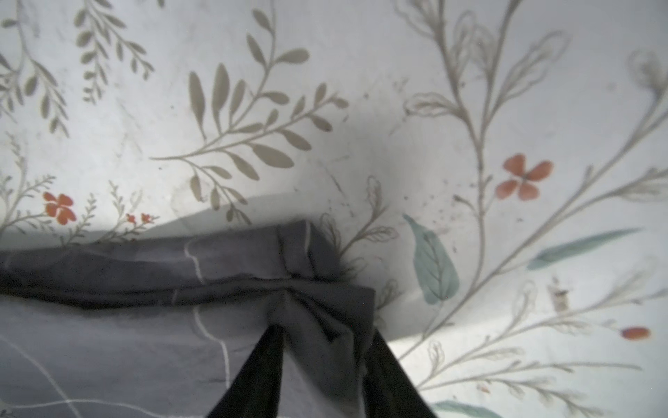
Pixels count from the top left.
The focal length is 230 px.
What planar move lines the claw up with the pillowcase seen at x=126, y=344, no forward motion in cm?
8.9 centimetres to the left, 1.0 centimetres down.

